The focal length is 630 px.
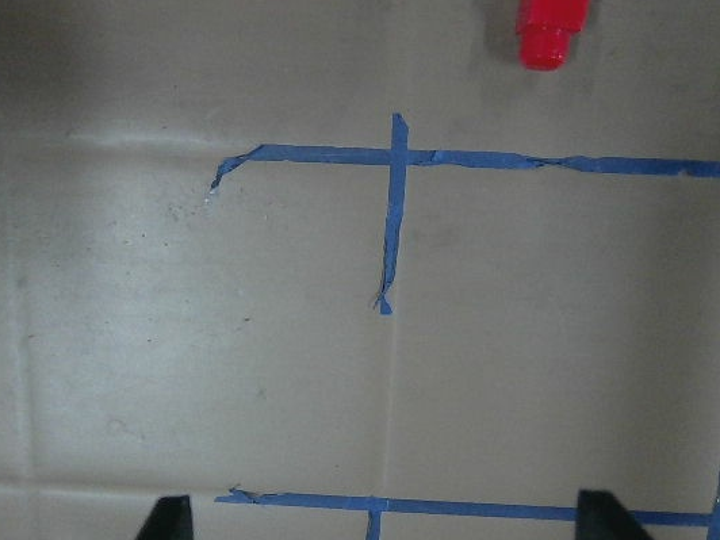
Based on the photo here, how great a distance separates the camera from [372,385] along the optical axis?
427mm

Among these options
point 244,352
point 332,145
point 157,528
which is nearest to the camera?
point 157,528

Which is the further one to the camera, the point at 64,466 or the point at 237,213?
the point at 64,466

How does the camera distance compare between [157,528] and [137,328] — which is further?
[137,328]

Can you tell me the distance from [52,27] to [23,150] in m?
0.078

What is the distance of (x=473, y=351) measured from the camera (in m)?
0.423

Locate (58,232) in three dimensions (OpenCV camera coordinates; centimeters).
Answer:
(-19.7, -2.5, 40.4)

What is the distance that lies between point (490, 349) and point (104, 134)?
0.937ft

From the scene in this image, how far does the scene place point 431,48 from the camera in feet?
1.263

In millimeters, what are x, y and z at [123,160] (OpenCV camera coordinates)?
(-150, -70, 396)

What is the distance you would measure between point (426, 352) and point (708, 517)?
0.235 m

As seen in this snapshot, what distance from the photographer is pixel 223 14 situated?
14.95 inches

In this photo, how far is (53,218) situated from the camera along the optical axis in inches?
15.85

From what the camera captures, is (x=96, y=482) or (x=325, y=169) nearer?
(x=325, y=169)

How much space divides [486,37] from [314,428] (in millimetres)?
276

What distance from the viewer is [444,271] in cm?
41.2

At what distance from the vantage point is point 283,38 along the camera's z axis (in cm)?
38.3

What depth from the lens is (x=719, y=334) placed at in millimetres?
422

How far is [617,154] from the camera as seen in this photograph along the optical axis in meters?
0.399

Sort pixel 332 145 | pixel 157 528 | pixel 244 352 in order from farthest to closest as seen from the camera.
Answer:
1. pixel 244 352
2. pixel 332 145
3. pixel 157 528

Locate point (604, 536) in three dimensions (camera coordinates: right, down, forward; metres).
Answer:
(0.050, 0.055, 0.130)

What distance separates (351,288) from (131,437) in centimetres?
18.7

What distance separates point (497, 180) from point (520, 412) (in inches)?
6.20
